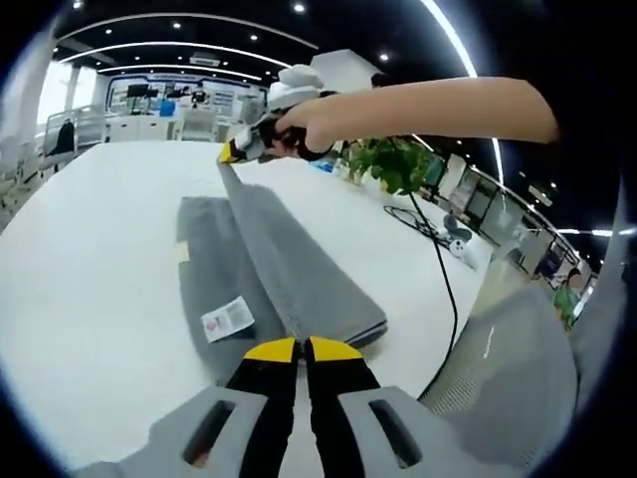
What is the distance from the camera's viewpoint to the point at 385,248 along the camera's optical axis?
452 mm

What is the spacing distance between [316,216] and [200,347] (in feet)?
1.218

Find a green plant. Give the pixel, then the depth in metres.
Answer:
(384, 165), 0.752 metres

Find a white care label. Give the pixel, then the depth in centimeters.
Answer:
(227, 319), 18.3 centimeters

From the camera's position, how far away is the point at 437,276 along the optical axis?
423 mm

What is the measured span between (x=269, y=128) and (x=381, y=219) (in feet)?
1.582

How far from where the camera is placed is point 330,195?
2.156 feet

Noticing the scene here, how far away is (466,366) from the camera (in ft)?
0.659

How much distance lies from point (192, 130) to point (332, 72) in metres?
2.576

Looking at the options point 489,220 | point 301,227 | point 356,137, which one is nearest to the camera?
point 356,137

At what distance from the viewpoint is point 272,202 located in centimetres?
45.7

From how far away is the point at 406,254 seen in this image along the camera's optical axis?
1.529ft

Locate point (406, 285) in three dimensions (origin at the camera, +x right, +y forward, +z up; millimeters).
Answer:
(171, 347, -79)

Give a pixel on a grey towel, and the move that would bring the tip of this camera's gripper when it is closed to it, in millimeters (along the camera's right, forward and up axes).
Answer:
(289, 268), offset (-27, 151, 15)

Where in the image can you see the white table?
(90, 259)

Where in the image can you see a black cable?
[439,259]

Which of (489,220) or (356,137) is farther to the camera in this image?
(489,220)

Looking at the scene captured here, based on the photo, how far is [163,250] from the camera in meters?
0.223

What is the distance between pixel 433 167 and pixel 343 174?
1219mm

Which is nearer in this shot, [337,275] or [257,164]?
[337,275]

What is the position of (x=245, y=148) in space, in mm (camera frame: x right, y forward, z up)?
(-92, 264, 129)

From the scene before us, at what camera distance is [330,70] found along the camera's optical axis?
285.6 centimetres
